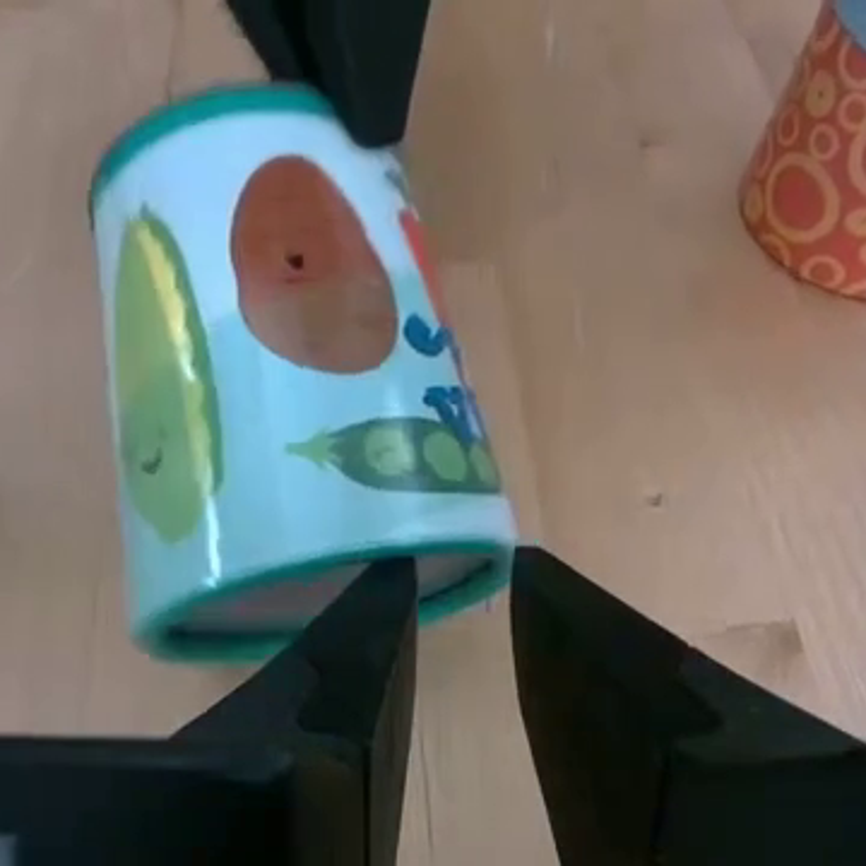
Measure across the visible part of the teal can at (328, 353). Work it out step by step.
True span ≈ 5.4 cm
Edge pixels: (110, 402), (449, 327)
Apparent span = √((449 − 110)² + (402 − 327)²) = 347 px
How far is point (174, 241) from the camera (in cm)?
11.9
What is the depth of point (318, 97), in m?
0.133
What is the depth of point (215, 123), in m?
0.126
